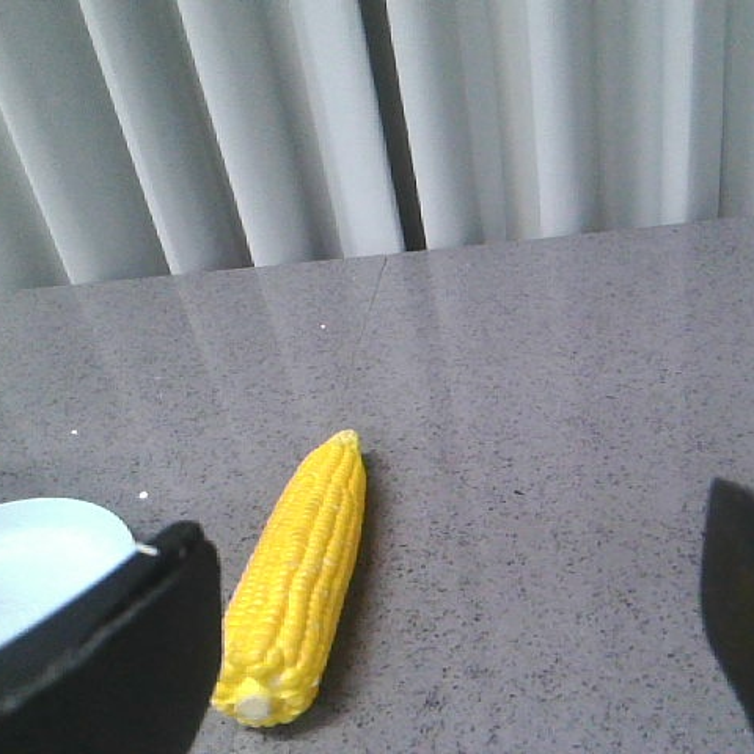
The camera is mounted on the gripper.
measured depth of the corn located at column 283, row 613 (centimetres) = 32
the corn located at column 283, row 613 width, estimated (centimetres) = 5
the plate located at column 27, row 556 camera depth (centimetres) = 44
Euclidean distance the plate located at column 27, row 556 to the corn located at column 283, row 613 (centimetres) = 21
